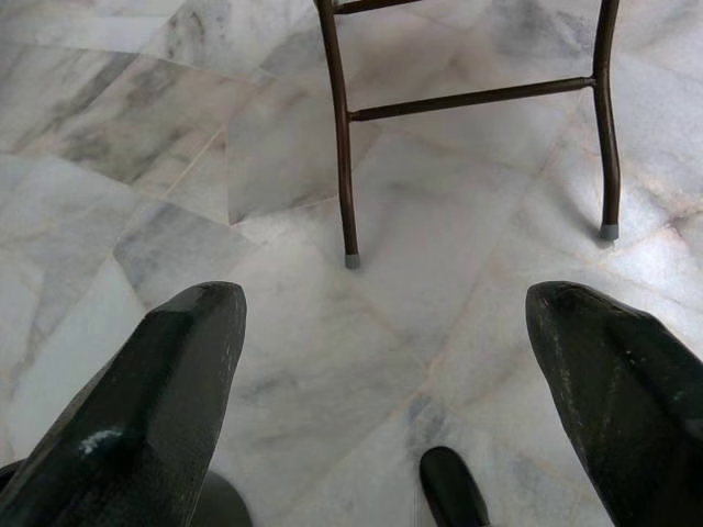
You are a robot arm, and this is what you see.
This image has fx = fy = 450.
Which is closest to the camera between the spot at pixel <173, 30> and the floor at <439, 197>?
The floor at <439, 197>
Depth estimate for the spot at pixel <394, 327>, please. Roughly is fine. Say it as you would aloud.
Seven hundred eleven millimetres
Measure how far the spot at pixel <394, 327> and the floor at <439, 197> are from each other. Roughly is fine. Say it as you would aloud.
Two hundred forty-nine millimetres
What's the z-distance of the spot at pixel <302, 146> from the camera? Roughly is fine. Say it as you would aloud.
Eight hundred seventy-two millimetres
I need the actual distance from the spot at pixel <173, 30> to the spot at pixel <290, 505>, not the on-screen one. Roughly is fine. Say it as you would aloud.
One thousand forty-four millimetres
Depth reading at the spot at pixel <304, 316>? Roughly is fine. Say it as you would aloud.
Seven hundred forty-nine millimetres
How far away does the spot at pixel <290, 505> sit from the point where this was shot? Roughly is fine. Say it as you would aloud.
Six hundred fifty-five millimetres
